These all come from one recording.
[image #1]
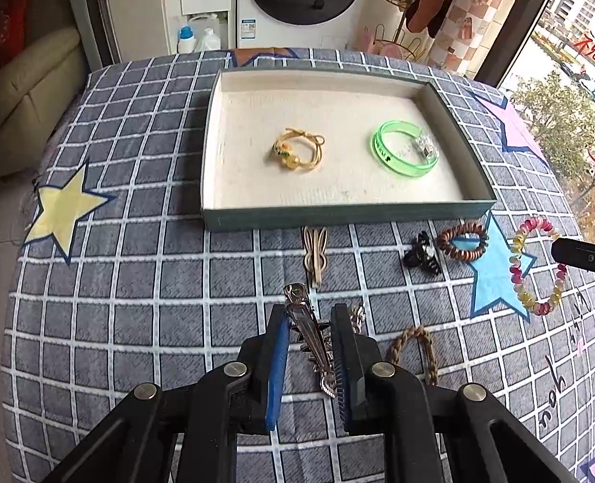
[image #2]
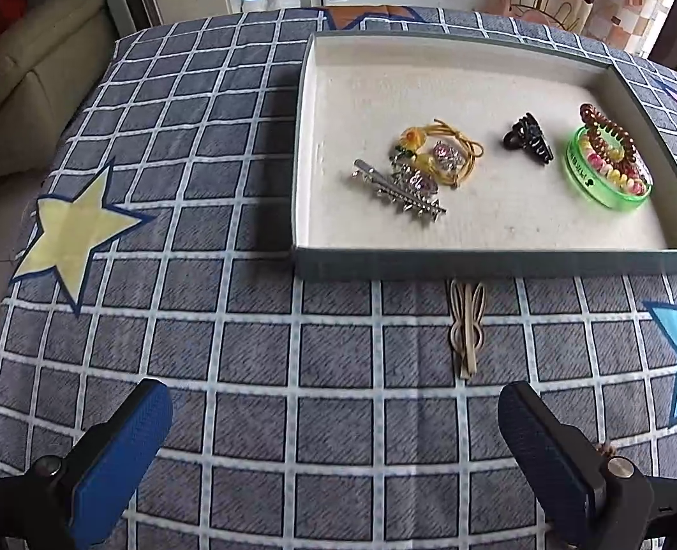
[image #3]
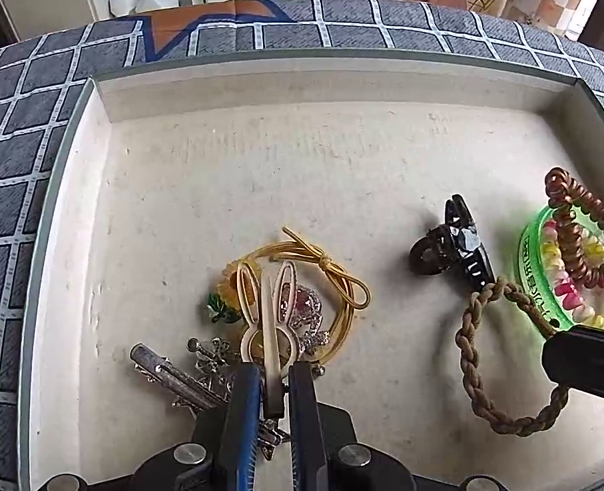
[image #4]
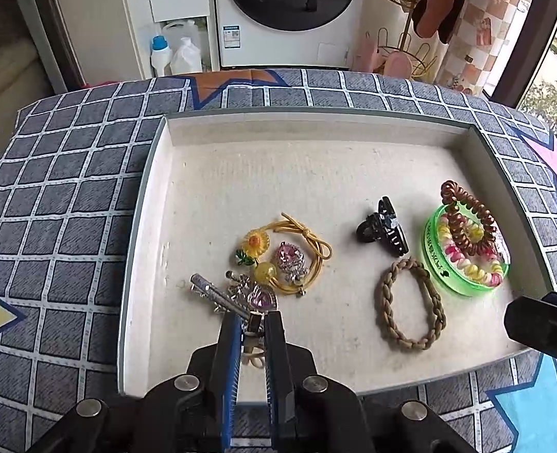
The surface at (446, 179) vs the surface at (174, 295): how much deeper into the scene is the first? approximately 6.9 cm
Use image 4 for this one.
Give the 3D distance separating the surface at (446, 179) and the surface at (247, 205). approximately 18.1 cm
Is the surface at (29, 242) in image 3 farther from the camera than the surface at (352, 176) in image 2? no
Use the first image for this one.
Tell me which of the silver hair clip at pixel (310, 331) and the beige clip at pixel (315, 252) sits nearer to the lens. the silver hair clip
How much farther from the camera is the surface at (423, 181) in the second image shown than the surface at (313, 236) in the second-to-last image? 6.6 cm
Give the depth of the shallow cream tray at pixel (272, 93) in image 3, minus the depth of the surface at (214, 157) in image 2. -6.1 cm
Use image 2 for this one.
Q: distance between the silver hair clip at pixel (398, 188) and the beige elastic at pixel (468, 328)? approximately 9.4 cm
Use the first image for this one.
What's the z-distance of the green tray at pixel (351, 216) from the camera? approximately 25.4 cm
